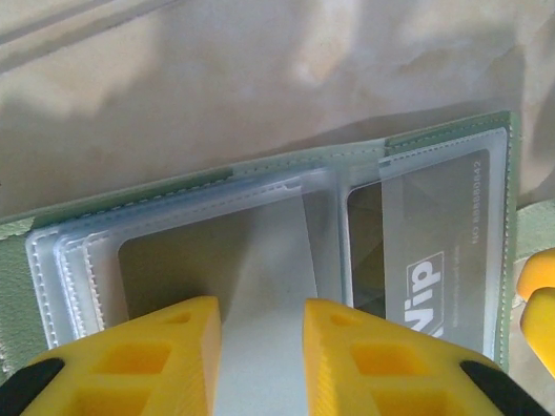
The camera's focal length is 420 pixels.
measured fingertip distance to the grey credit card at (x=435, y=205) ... 6 cm
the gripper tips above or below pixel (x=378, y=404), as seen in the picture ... above
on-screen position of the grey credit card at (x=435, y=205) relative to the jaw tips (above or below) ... above
